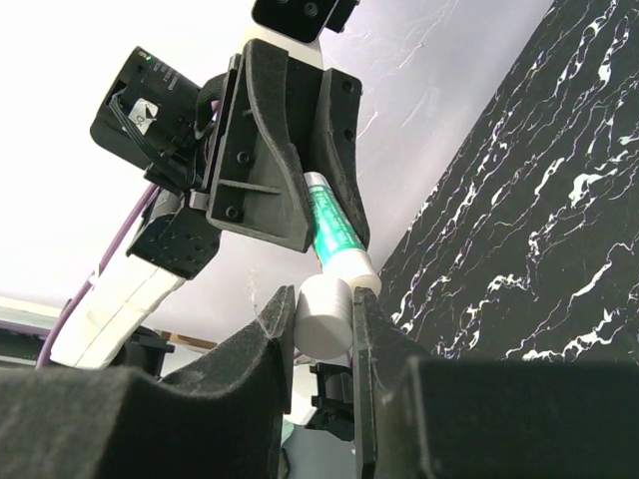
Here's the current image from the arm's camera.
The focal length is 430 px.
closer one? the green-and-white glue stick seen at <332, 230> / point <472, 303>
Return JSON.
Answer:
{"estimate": "green-and-white glue stick seen at <332, 230>"}
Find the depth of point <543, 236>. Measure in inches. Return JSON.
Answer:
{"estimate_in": 19}
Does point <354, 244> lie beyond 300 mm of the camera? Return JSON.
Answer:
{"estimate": false}
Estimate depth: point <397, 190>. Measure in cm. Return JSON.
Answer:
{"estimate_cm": 78}
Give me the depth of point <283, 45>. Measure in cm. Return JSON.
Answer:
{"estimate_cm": 25}
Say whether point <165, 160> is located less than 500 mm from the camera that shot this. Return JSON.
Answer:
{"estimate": true}
